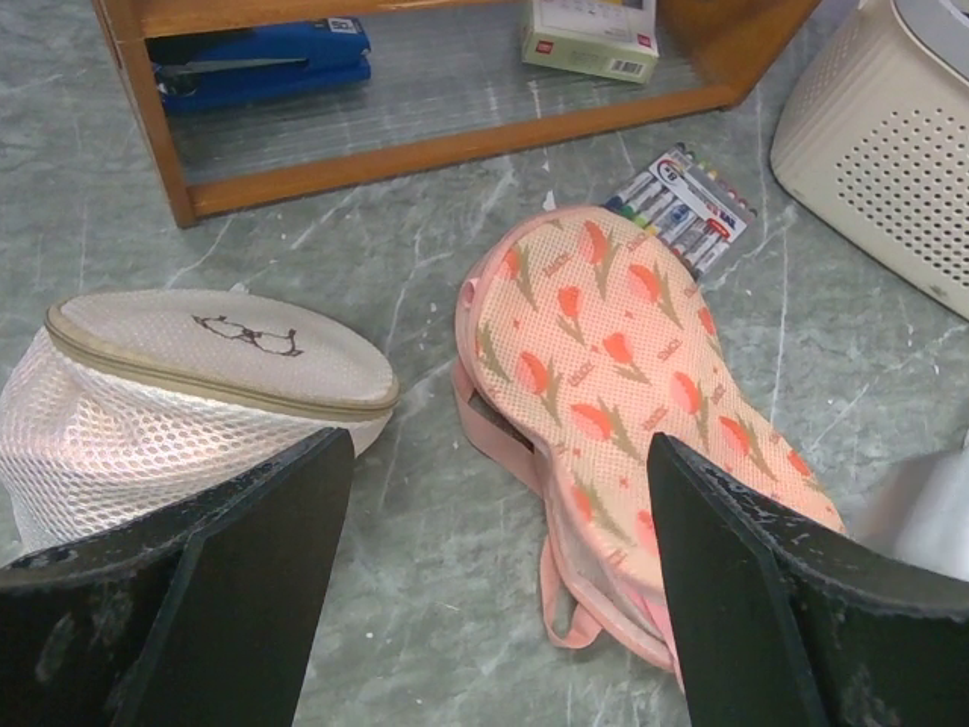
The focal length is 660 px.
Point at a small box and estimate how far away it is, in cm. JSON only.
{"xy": [588, 34], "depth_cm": 52.8}
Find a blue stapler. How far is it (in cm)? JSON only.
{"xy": [265, 53], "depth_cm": 43.6}
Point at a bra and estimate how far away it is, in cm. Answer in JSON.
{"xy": [563, 614], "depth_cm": 39.3}
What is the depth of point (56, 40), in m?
0.45
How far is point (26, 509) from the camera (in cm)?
27.3
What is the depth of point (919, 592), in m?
0.06
